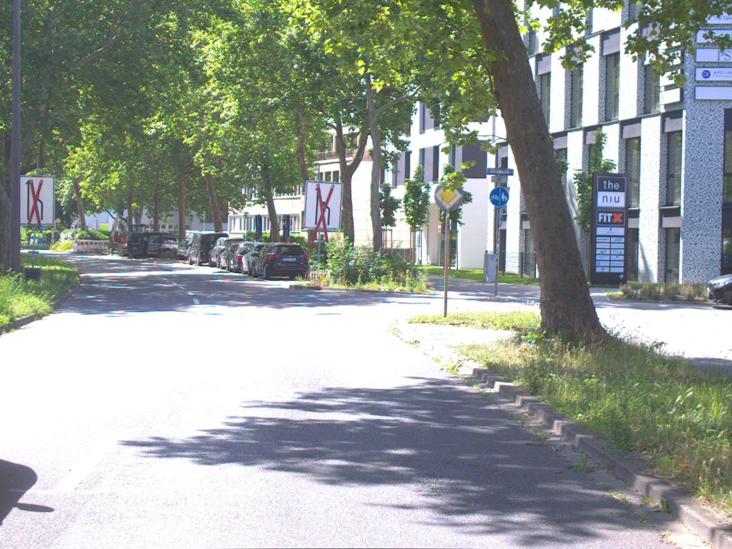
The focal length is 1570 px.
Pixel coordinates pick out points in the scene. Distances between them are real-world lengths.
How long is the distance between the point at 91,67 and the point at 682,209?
2213cm

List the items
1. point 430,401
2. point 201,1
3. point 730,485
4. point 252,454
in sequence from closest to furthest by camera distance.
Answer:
1. point 730,485
2. point 252,454
3. point 430,401
4. point 201,1

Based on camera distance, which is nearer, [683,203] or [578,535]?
[578,535]

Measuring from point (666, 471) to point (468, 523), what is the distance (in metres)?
1.92

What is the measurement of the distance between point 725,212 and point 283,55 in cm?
2052

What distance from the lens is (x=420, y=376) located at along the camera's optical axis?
60.7 feet

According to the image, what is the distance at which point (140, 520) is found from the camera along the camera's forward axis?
8826mm

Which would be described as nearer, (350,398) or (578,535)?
(578,535)

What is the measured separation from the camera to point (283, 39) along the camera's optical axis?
193ft

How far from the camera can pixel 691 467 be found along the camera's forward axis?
10.0 meters

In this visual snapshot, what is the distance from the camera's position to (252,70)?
58.9 meters

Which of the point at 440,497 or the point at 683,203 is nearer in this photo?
the point at 440,497

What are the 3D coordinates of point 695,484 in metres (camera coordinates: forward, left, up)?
(9.60, -2.01, -1.27)

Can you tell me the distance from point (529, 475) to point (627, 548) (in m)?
2.51

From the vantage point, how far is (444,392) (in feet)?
54.4

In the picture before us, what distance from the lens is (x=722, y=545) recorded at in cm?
811

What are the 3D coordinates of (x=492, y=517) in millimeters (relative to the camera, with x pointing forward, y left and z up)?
(9022, -724, -1384)

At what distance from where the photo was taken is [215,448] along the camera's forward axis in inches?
476

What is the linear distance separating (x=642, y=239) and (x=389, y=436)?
51.5 meters

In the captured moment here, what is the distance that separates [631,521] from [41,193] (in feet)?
143

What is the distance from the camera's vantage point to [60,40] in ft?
155

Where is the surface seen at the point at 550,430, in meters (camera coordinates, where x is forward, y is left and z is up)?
(13.14, -1.54, -1.30)

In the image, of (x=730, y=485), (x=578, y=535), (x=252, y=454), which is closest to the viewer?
(x=578, y=535)
